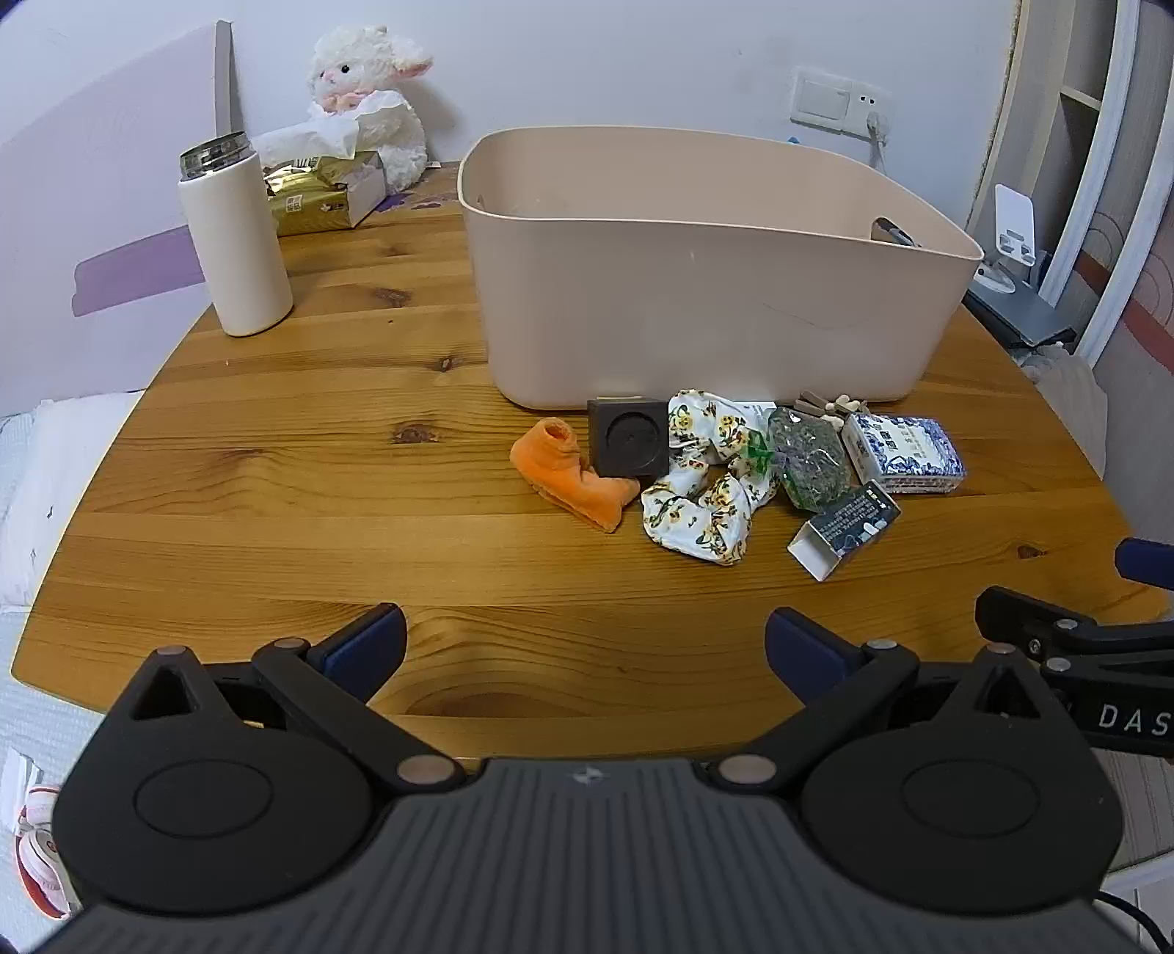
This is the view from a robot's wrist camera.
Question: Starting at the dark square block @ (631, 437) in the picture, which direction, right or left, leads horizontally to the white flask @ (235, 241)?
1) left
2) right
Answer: 1)

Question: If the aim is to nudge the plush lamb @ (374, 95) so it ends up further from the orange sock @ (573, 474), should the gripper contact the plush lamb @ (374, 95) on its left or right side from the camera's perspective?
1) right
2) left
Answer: 1)

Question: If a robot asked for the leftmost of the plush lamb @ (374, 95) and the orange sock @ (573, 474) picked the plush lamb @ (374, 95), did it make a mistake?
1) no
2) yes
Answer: 1)

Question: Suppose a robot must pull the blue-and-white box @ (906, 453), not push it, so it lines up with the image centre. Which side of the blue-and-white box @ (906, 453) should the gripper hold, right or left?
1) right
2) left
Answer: 2)

